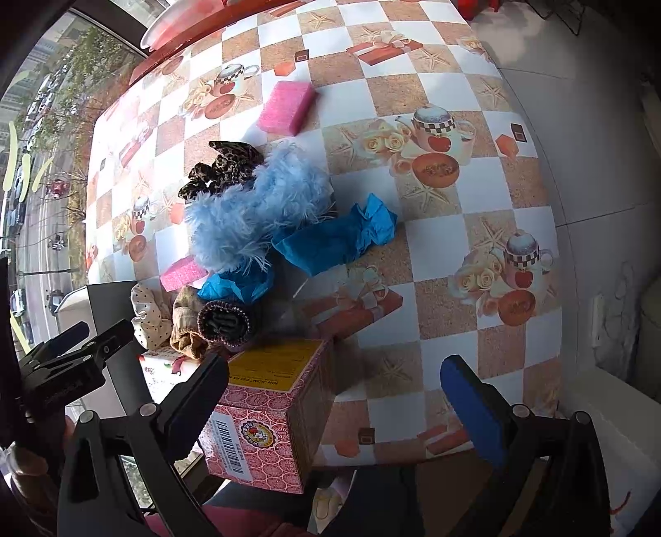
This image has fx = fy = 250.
Seen from the camera, the patterned carton at pixel x=272, y=417 lies at a depth of 0.121 m.
Between the spot at pixel x=410, y=265 and the spot at pixel x=269, y=228, the one that lies farther from the camera is the spot at pixel x=410, y=265.
The estimated depth of the spot at pixel x=343, y=412 from the camera is 0.269 m.
